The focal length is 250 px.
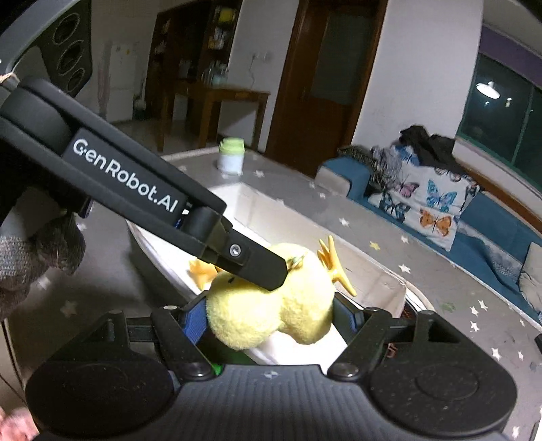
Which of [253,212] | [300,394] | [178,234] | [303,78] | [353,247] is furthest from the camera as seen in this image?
[303,78]

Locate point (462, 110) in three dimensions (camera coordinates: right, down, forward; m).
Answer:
(1.382, -0.895, 1.250)

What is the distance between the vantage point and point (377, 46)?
1.434 metres

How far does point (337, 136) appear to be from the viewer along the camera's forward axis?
209.8cm

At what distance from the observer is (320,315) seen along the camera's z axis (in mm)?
118

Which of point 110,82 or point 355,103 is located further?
point 110,82

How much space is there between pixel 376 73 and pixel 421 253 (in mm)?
1758

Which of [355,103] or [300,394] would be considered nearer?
[300,394]

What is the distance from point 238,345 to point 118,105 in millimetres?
4419

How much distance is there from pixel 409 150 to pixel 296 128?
1.245 meters

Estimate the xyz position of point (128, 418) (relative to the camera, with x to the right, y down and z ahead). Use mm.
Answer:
(-29, 38, 35)

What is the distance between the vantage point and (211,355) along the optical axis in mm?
205

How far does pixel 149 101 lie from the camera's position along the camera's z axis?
3527 mm

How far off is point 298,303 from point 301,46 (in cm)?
251.2

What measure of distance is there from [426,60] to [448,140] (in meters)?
0.657

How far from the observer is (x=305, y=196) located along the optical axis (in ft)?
1.865

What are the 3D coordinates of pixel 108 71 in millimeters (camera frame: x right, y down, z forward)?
(-2480, -2503, 2638)

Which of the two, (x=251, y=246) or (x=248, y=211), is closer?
(x=251, y=246)

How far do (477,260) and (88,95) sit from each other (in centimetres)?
518.4

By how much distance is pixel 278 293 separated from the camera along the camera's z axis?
119mm

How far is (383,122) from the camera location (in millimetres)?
1679

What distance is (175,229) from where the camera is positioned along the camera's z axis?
80 mm

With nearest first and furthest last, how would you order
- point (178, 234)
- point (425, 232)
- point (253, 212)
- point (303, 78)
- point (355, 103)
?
point (178, 234), point (253, 212), point (425, 232), point (355, 103), point (303, 78)
